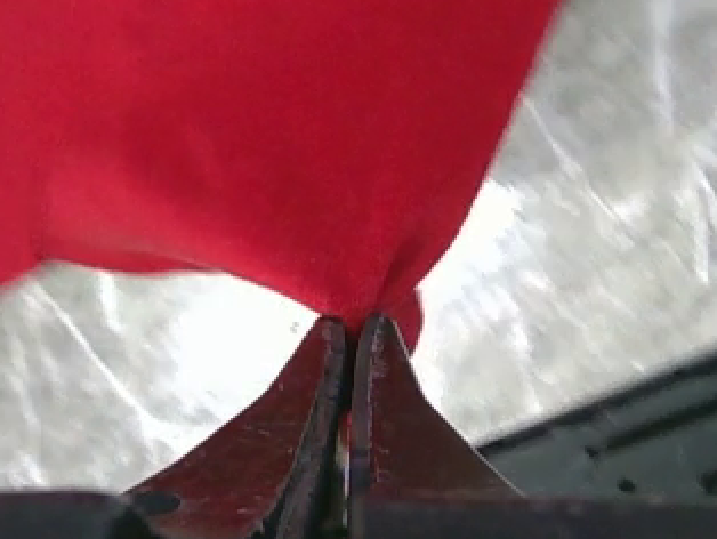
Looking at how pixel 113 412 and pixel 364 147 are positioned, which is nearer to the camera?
pixel 364 147

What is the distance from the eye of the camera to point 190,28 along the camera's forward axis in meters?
0.304

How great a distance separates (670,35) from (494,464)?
0.172 meters

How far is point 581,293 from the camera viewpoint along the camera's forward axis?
0.315m

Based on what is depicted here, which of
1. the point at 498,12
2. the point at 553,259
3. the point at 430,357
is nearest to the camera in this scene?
the point at 498,12

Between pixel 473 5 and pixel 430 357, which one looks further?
pixel 430 357

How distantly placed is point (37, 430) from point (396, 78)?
230 mm

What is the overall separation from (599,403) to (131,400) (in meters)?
0.191

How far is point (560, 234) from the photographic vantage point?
309 millimetres

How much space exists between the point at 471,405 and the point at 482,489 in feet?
0.876

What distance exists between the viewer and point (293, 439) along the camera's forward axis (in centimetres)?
9.4

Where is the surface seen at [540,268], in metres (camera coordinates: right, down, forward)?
(0.064, -0.001, 0.315)

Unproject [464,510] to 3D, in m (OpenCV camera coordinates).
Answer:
(0.004, 0.009, 0.034)

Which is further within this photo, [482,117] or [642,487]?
[642,487]

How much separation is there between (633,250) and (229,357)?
0.161 meters

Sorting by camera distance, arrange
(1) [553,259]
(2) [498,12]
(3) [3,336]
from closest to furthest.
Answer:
(2) [498,12]
(1) [553,259]
(3) [3,336]

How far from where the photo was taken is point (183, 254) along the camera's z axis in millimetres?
333

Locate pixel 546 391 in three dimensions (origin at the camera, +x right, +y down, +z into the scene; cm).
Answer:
(7.0, 4.5, 33.3)

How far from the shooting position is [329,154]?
0.977ft

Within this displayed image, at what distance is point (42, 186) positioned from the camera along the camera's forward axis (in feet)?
1.106

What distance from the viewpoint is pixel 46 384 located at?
38.9 cm

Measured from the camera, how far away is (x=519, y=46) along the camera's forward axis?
0.932 feet

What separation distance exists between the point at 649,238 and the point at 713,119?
4.5 cm
